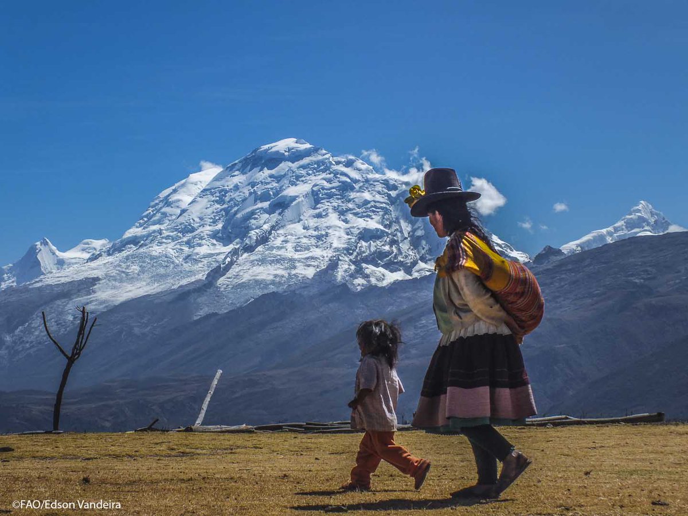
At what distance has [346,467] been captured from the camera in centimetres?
1427

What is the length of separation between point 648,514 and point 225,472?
693cm

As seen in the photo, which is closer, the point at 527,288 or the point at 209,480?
the point at 527,288

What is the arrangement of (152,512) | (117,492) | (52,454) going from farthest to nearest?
(52,454)
(117,492)
(152,512)

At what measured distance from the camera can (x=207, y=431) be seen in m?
25.1

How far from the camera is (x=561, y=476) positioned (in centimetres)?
1177

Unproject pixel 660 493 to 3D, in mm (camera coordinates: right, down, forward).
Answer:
(3615, 2693, 9781)

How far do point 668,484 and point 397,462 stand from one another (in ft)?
11.1

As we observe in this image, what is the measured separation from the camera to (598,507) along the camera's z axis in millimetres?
8953

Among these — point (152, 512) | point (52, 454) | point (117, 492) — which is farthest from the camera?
point (52, 454)

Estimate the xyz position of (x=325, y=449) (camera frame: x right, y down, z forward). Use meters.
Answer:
(-0.38, 4.06, 18.22)

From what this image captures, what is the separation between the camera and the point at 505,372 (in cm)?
1012

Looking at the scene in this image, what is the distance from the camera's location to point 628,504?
9.05 meters

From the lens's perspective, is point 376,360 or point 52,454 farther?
point 52,454

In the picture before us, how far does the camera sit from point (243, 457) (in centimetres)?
1684

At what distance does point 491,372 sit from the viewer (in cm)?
1016

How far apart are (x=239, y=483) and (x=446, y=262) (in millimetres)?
4212

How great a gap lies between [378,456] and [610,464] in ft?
12.8

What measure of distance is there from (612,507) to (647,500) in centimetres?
59

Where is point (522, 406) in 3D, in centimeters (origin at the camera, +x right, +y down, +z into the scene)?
(209, 175, 1007)

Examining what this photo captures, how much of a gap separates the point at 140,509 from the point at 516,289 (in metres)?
4.96

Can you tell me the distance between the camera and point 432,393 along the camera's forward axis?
34.7ft
